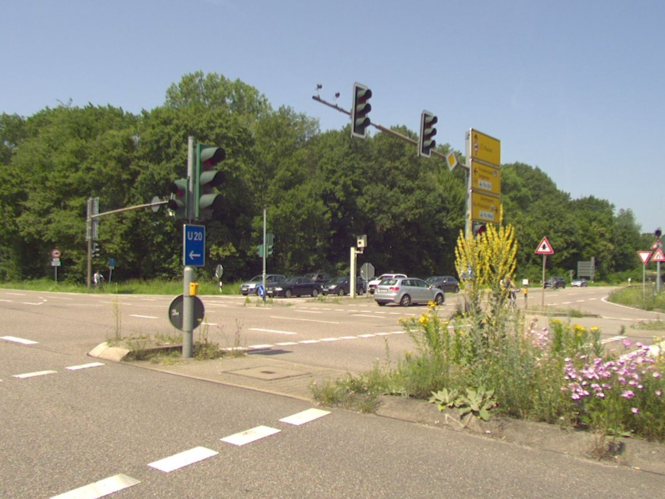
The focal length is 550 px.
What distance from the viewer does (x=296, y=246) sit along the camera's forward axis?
196 feet

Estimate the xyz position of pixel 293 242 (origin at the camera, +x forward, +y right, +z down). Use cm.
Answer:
(6125, -430, -73)

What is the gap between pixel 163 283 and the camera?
42.4 metres

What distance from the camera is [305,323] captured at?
16.5 metres

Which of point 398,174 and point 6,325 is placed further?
point 398,174

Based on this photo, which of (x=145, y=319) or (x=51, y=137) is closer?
(x=145, y=319)

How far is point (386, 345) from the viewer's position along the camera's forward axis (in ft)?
37.5

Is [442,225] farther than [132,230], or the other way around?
[442,225]

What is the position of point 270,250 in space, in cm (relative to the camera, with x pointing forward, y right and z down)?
(2649, -297, 2)

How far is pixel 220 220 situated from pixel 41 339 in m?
40.6

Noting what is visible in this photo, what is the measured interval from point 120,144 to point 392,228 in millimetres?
32243

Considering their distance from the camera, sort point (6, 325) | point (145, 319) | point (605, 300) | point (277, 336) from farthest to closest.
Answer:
point (605, 300), point (145, 319), point (6, 325), point (277, 336)

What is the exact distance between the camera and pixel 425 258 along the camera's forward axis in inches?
2993

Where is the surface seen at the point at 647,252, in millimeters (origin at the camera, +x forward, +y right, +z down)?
(31910, 17615, 187)

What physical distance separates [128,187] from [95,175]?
279 cm

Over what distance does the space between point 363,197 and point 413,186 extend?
767 cm

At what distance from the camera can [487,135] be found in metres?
20.1

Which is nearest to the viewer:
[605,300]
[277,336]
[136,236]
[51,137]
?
[277,336]

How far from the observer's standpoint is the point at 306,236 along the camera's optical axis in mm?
60486

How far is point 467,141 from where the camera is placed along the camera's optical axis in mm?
19678

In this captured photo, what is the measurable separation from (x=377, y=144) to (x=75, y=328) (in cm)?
5171

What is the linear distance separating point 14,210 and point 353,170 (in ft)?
114

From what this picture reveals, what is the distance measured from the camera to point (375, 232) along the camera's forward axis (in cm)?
6543
